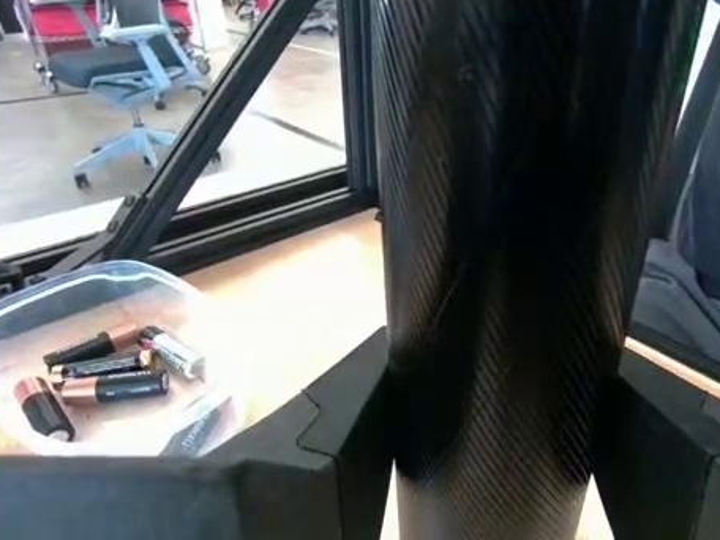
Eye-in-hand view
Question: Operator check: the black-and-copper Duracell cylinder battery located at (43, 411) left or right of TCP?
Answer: left

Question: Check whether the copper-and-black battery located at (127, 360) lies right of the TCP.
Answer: nope

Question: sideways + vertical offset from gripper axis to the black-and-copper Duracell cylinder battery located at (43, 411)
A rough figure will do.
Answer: left 0.20 meters, down 0.09 meters

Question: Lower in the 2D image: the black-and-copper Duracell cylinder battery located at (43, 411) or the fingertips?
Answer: the black-and-copper Duracell cylinder battery located at (43, 411)

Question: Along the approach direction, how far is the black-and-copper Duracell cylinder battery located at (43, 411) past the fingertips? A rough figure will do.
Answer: ~0.10 meters

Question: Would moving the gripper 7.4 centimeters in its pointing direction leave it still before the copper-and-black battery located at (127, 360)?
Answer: yep

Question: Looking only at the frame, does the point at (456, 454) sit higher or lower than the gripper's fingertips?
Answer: lower

